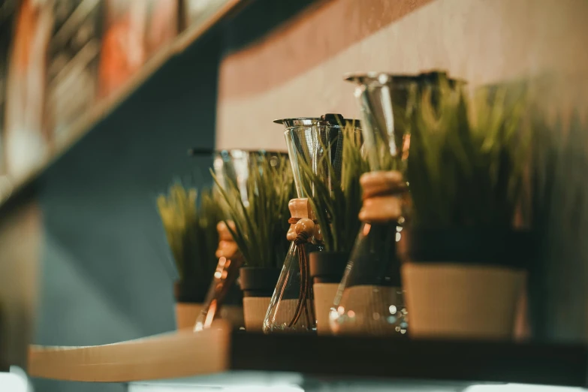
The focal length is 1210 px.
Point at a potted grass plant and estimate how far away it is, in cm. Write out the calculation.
Pixel: (467, 215)
Endpoints: (462, 337), (469, 98)
Apparent span = √((469 − 462)² + (337 − 98)²) = 239 px
True span ≈ 19.7 cm
Depth = focal length × true span ÷ apparent span = 1210 × 19.7 ÷ 239 = 99.7 cm
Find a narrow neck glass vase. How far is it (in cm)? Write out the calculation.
Pixel: (304, 226)
Endpoints: (287, 331), (322, 116)
Apparent span = √((322 − 287)² + (331 − 116)²) = 218 px
True span ≈ 22.9 cm
Depth = focal length × true span ÷ apparent span = 1210 × 22.9 ÷ 218 = 127.1 cm
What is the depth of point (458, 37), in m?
1.33
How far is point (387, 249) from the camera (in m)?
1.07
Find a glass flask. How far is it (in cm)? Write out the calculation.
Pixel: (381, 205)
Endpoints: (365, 333), (396, 76)
Apparent span = √((396 − 365)² + (333 − 76)²) = 259 px
True span ≈ 22.9 cm
Depth = focal length × true span ÷ apparent span = 1210 × 22.9 ÷ 259 = 107.0 cm
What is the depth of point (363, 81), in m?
1.08
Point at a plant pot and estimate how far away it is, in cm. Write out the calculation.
Pixel: (465, 281)
Endpoints: (408, 304), (531, 256)
Apparent span = √((531 − 408)² + (304 − 256)²) = 132 px
True span ≈ 10.8 cm
Depth = focal length × true span ÷ apparent span = 1210 × 10.8 ÷ 132 = 99.0 cm
